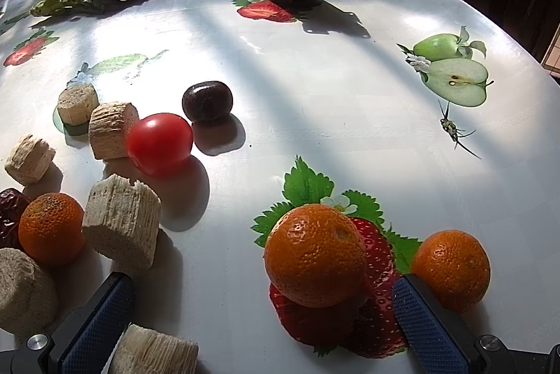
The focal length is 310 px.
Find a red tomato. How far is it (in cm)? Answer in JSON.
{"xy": [159, 143], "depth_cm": 12.5}
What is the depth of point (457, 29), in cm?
21.0
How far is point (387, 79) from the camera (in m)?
0.193
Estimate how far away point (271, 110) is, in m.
0.169
